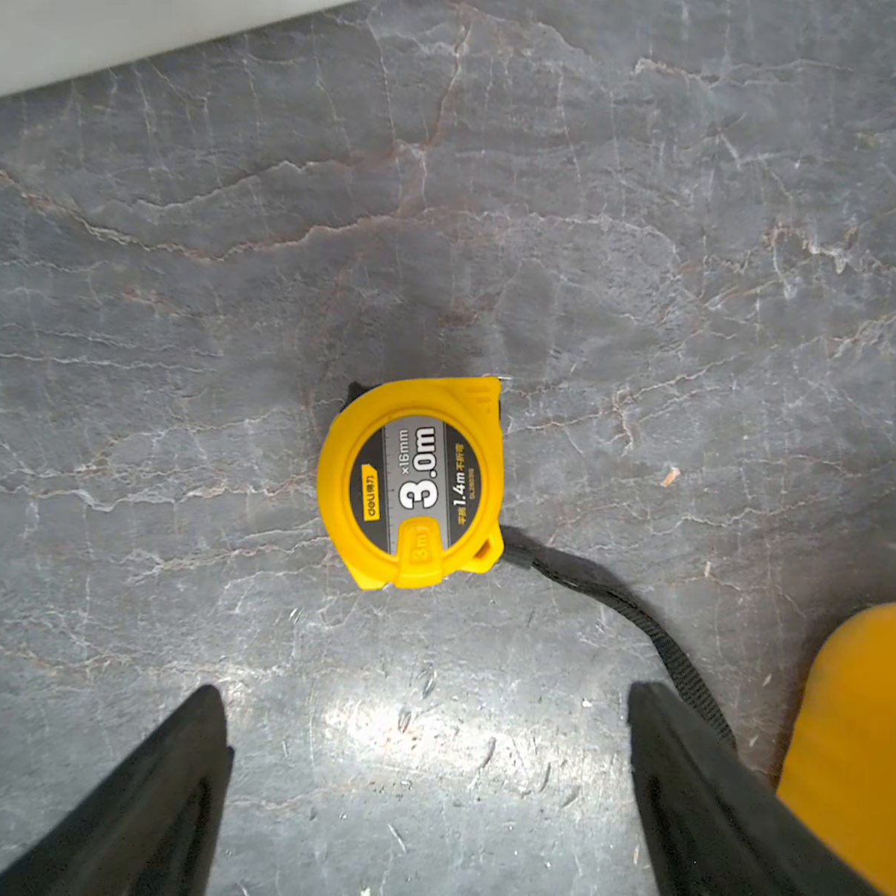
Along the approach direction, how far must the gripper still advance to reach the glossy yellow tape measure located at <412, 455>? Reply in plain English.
Measured along the approach axis, the fingertips are short of the glossy yellow tape measure located at <412, 455> by 0.067 m.
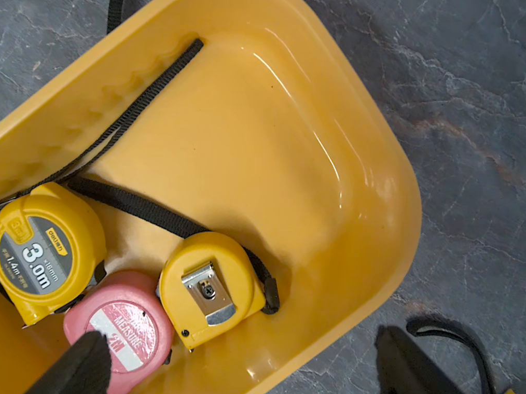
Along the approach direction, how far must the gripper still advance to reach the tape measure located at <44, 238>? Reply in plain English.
Measured along the approach axis, the fingertips are short of the tape measure located at <44, 238> by 0.090 m.
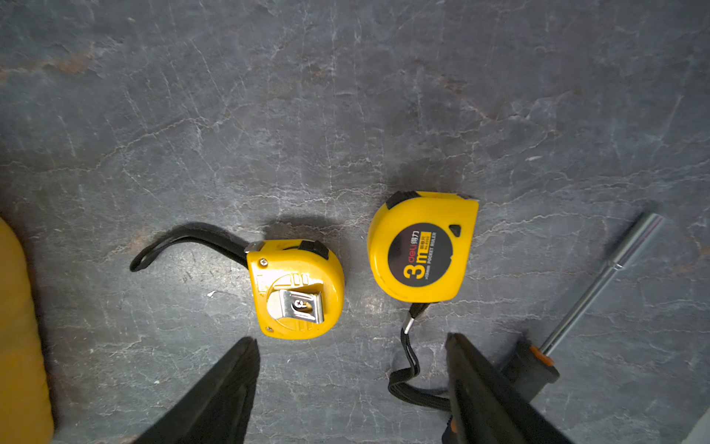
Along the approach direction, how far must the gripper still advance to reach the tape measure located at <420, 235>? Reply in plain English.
Measured along the approach axis, the fingertips are short of the tape measure located at <420, 235> by 0.051 m.
